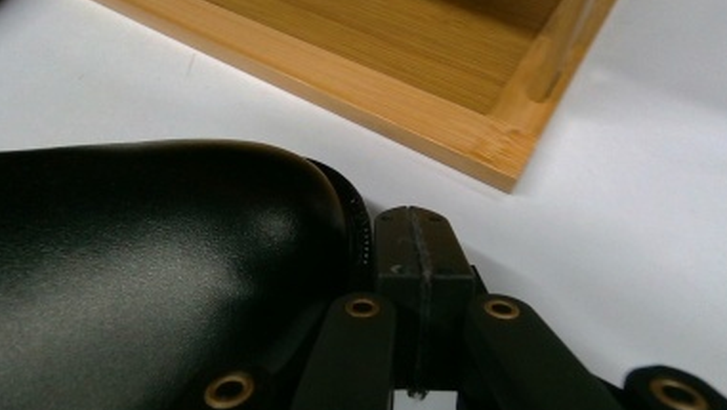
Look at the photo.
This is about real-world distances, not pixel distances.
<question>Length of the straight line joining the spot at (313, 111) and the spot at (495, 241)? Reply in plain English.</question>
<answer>0.085 m</answer>
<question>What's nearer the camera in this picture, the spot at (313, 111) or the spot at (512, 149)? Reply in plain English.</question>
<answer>The spot at (512, 149) is in front.</answer>
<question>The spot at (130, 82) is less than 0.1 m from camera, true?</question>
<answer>no</answer>
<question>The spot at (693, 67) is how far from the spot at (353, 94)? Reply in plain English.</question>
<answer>Just about 0.137 m.</answer>
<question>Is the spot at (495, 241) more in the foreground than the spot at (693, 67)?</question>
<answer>yes</answer>
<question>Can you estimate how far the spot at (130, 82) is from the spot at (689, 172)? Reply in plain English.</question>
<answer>Estimated: 0.223 m.</answer>
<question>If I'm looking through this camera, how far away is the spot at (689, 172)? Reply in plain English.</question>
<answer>The camera is 0.144 m from the spot at (689, 172).</answer>
